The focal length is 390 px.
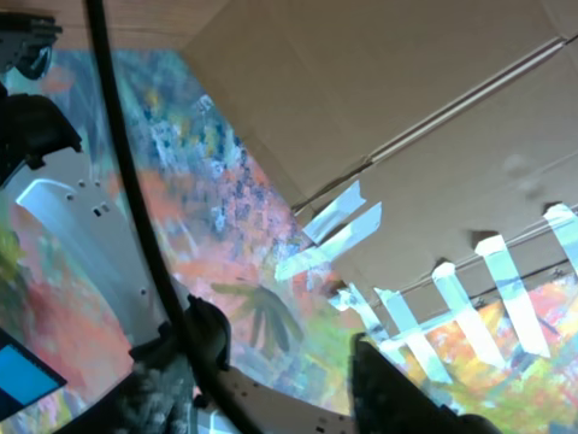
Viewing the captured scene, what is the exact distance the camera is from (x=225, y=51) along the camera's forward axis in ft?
2.720

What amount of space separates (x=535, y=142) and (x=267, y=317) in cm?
75.7

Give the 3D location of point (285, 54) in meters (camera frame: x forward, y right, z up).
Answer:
(0.802, -0.007, 0.332)

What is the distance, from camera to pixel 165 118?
93.5 centimetres

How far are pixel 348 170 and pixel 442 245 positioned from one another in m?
0.267

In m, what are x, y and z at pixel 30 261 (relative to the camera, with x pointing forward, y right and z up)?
(1.262, -0.862, -0.147)

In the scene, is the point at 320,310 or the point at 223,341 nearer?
the point at 223,341

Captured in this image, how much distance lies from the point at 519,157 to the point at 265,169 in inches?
20.59

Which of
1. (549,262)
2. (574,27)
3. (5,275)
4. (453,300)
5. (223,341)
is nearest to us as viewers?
(223,341)

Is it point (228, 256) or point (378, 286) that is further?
point (228, 256)

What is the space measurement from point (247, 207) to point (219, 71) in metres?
0.324

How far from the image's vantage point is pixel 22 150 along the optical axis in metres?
0.316

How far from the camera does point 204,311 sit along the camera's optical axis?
15.42 inches

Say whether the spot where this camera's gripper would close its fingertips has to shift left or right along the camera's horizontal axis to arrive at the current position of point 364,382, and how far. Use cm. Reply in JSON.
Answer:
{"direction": "right", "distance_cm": 2.0}

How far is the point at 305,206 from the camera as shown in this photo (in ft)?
3.046

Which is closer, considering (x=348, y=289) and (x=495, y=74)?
(x=495, y=74)

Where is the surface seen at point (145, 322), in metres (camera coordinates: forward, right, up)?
(0.347, -0.130, -0.095)

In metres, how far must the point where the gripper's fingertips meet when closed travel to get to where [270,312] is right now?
1.020

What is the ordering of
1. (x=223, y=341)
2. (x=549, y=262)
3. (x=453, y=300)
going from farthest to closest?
(x=453, y=300)
(x=549, y=262)
(x=223, y=341)

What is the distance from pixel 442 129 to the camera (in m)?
0.785

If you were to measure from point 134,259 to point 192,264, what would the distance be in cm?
75.5

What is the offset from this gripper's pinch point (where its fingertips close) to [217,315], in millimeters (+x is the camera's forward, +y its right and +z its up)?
(309, -70, -68)

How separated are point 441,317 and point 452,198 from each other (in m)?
0.306

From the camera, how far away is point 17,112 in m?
0.330

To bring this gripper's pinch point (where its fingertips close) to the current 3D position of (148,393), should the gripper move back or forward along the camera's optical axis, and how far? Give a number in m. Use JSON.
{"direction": "back", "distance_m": 0.031}

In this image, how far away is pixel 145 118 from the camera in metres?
0.946

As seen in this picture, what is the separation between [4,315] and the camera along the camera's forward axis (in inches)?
55.04
